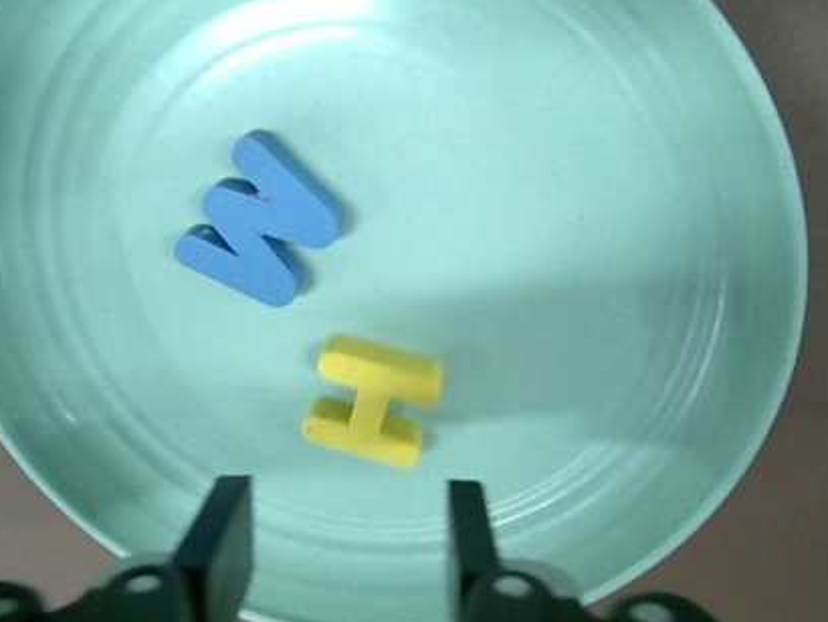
Pushing it toward the image centre, which direction does the pale green round plate seen at 540,128 go: left or right?
Answer: Left
Imagine wiping the image blank with a sideways stroke beginning at the left border. Does the blue zigzag letter vanish ahead of the centre point?
Answer: Yes
For a person standing where the camera is and facing the same way, which hand, right or left, is farther from the blue zigzag letter?
Answer: Right
Were the pale green round plate seen at 540,128 exchanged with an item placed at the very middle of the picture, in which direction, left or right, would the pale green round plate seen at 540,128 be carried?
Answer: Left
